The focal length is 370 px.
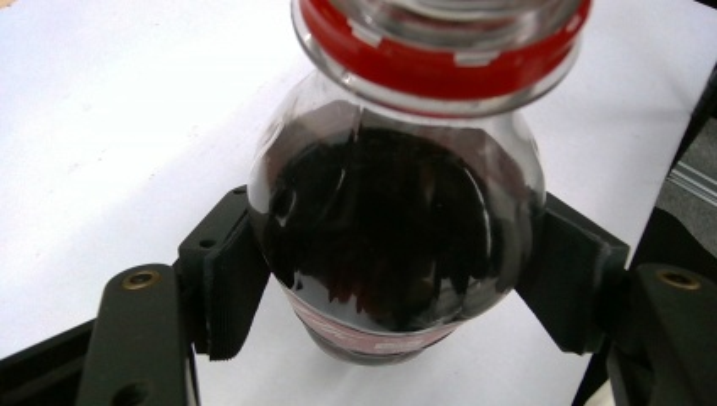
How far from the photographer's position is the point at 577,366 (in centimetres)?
19.5

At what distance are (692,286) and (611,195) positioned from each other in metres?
0.210

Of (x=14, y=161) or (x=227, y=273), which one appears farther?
(x=14, y=161)

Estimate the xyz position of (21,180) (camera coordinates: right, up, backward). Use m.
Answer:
(-0.215, 0.015, -0.232)

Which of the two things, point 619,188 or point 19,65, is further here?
point 19,65

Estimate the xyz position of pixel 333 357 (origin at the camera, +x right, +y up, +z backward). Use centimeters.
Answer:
(-1.3, -8.1, -19.3)

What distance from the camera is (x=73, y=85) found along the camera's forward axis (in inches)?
10.53

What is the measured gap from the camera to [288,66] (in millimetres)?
284

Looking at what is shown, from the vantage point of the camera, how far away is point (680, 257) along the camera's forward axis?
0.261m

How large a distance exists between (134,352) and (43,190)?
24.5 cm

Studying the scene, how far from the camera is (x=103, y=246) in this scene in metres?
0.215

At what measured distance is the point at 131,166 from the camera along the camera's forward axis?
239 mm

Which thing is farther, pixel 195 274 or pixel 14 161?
pixel 14 161

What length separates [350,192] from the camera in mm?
62

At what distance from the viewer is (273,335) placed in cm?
19.7

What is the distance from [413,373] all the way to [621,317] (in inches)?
5.46

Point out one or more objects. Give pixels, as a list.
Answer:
- red neck ring [440,63]

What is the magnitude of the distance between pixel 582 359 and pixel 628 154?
0.153 metres
